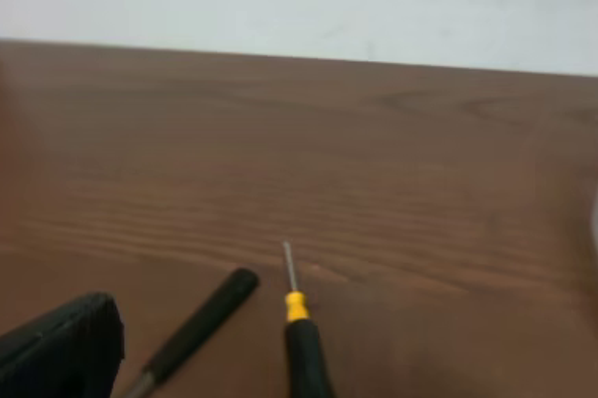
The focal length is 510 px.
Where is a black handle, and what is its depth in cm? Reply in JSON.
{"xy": [239, 283], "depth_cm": 30.9}
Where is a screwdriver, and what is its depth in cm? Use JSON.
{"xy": [307, 364], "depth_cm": 25.8}
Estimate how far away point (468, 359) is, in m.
0.278
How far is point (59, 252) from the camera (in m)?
0.335
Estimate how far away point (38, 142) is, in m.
0.448
